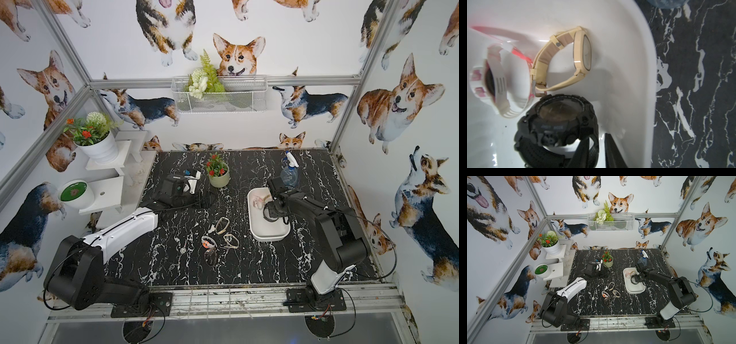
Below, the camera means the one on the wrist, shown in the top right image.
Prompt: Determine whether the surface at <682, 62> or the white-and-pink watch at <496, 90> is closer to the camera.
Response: The white-and-pink watch at <496, 90>, I think.

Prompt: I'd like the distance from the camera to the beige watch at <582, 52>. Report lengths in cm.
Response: 7.9cm.

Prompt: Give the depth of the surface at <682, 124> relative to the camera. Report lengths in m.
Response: Approximately 0.140m.

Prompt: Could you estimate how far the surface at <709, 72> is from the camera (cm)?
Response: Depth: 13.8cm.

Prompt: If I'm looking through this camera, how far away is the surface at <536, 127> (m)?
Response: About 0.070m from the camera.

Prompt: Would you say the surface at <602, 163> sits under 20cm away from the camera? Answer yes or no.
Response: yes

